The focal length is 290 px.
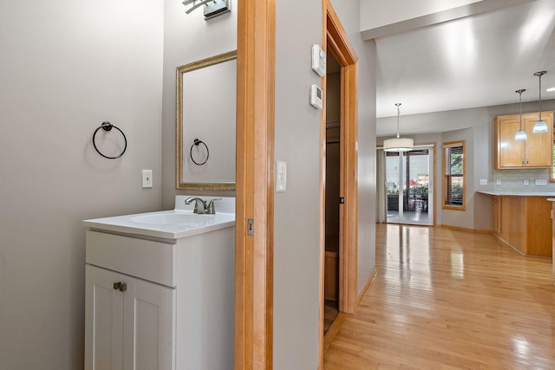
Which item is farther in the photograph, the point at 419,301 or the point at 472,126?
the point at 472,126

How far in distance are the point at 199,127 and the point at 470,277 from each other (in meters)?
3.32

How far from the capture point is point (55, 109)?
1.48 meters

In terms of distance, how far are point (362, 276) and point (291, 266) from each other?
172 centimetres

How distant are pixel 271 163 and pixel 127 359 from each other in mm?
1072

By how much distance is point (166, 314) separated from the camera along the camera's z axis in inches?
43.8

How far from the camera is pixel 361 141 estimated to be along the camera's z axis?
2.57 m

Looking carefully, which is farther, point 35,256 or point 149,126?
point 149,126

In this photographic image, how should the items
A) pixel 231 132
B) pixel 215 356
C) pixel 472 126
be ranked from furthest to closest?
1. pixel 472 126
2. pixel 231 132
3. pixel 215 356

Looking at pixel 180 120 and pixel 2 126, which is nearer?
pixel 2 126

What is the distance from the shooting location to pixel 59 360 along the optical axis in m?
1.49

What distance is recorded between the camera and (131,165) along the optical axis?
1859 millimetres

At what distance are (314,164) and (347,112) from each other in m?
1.12

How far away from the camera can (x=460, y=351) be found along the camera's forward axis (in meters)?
1.82

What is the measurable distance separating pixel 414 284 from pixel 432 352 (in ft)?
4.11

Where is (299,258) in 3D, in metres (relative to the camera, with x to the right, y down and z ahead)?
(0.10, 0.33, 1.29)

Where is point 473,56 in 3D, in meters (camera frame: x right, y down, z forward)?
(2.47, -1.62, 3.59)

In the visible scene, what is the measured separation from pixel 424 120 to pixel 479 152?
129 centimetres

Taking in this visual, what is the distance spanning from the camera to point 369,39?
9.29ft

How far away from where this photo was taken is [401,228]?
670cm

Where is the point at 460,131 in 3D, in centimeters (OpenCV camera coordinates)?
(405, -119, 630)

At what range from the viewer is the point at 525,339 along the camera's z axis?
1.96 m

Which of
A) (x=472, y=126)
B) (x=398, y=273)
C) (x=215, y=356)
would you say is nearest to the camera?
(x=215, y=356)
